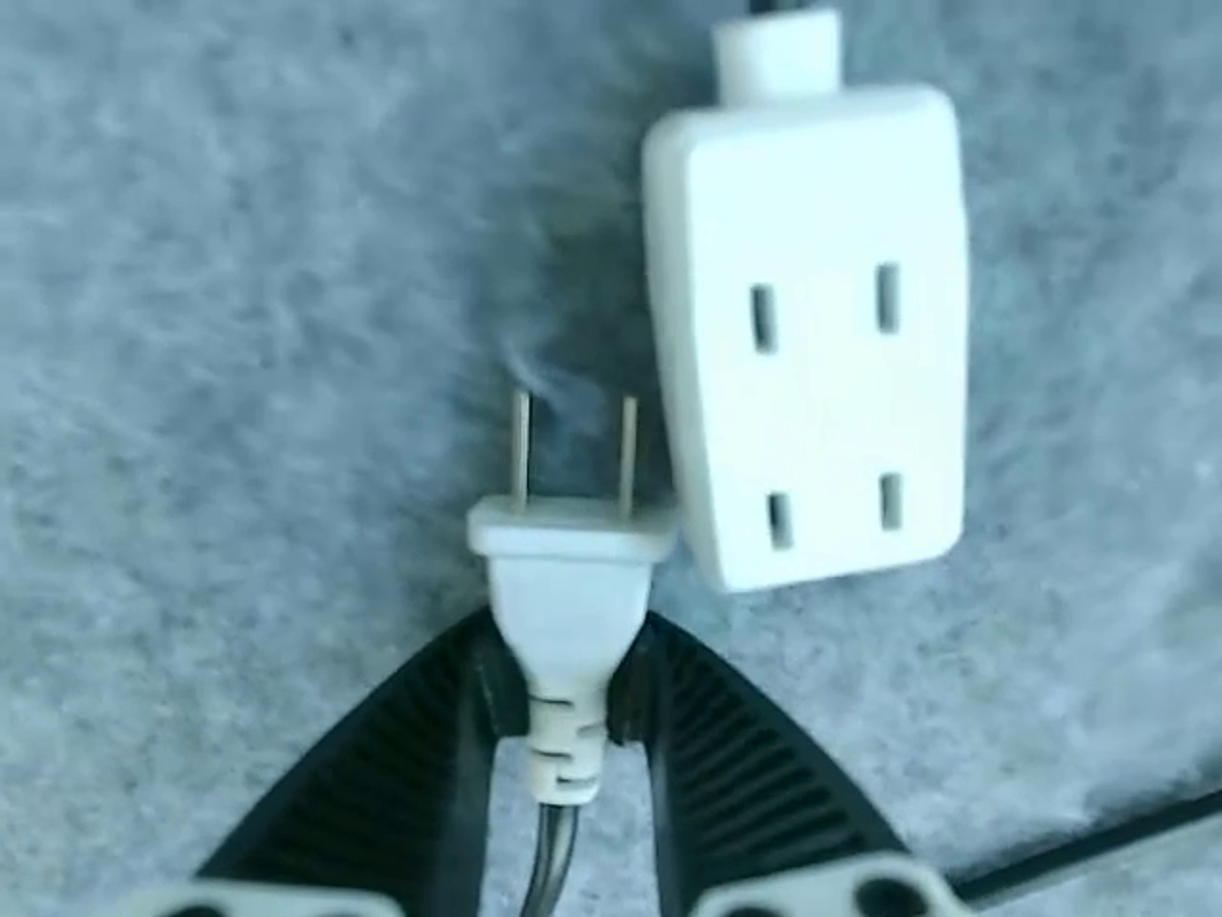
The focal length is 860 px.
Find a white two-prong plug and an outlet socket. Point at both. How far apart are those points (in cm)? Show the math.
White two-prong plug: at (568, 574), depth ≈ 9.9 cm
Outlet socket: at (814, 335), depth ≈ 8.1 cm
Difference in the image plane ≈ 3.5 cm
Depth difference = 9.9 - 8.1 = 1.8 cm
Total distance = √(difference in the image plane² + depth difference²) = √(3.5² + 1.8²) = 3.9 cm
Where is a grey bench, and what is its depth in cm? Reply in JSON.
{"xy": [231, 285], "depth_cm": 9.4}
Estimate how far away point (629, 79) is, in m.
0.087
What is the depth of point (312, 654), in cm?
11.5
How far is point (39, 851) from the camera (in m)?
0.128
